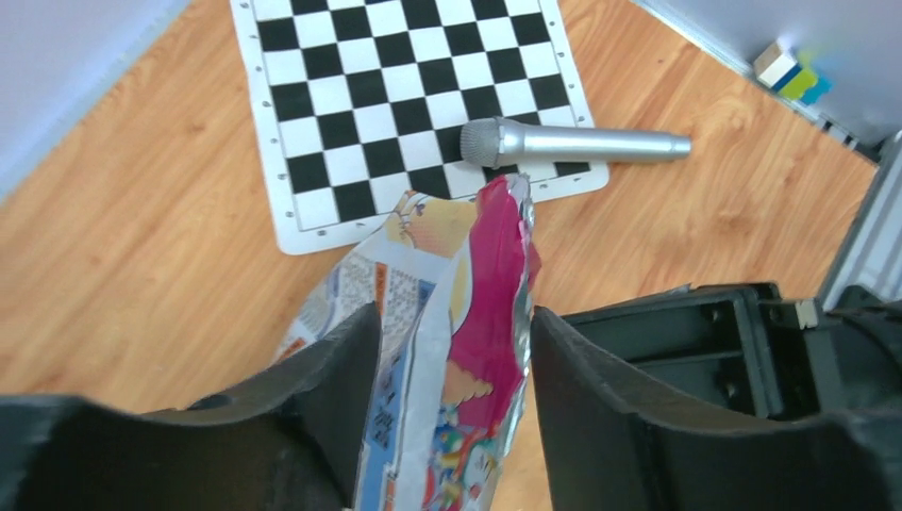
sideways move needed to align with the bag at pixel 430,462? No need to be exact. Use a full sentence.

Compared with the fingertips, the bag at pixel 430,462 sits off to the side by 1 cm to the left.

